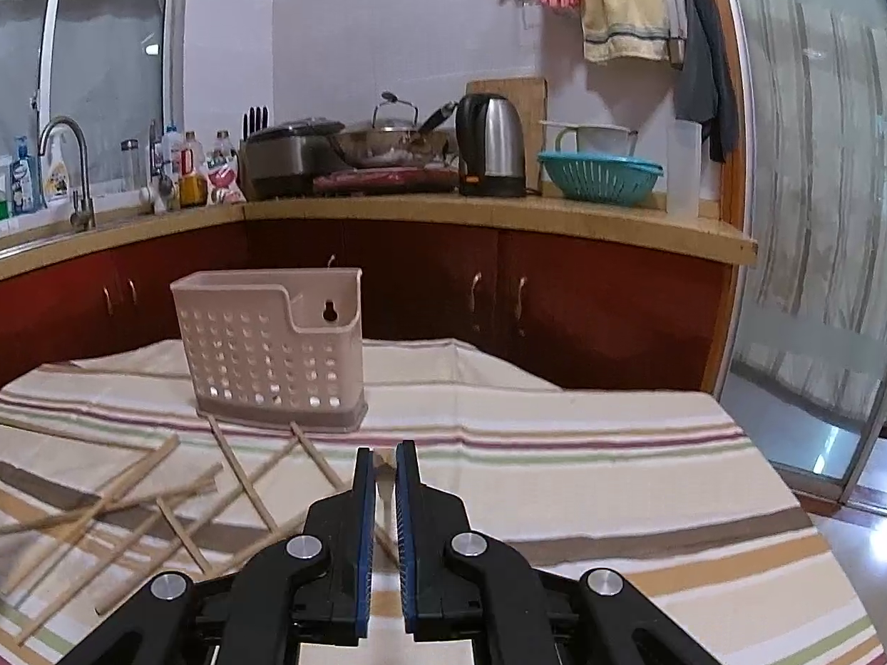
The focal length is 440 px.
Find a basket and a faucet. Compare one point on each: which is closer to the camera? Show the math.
Basket: at (274, 353), depth ≈ 39.0 cm
Faucet: at (80, 202), depth ≈ 106.9 cm
Comparison: 39.0 < 106.9
Closer to the camera: basket
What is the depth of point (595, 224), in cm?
56.9
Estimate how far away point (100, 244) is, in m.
0.792
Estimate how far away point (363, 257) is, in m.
0.890
